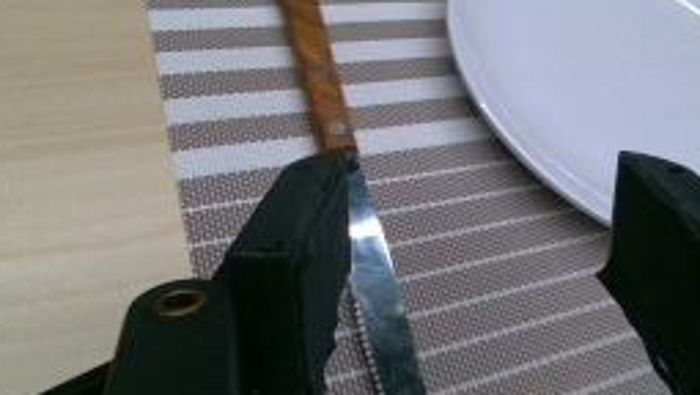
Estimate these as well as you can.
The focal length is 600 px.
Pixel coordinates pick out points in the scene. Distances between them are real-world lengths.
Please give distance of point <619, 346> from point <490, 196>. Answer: 0.070 meters or so.
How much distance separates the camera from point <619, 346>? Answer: 0.197 meters from the camera.
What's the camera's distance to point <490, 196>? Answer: About 0.220 meters from the camera.
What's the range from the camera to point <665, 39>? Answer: Depth: 0.281 meters.
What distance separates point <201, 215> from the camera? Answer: It's 0.200 meters away.
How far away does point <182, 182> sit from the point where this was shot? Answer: Roughly 0.205 meters from the viewpoint.
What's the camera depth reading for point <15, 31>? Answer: That's 0.227 meters.
